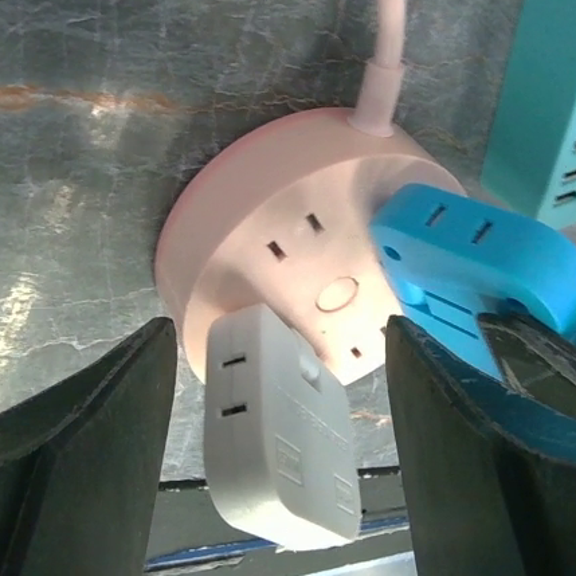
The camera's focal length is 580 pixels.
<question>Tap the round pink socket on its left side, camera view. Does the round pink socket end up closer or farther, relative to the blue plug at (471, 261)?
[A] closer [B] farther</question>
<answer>A</answer>
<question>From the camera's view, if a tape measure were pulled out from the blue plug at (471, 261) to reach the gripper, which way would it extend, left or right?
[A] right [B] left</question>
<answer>B</answer>
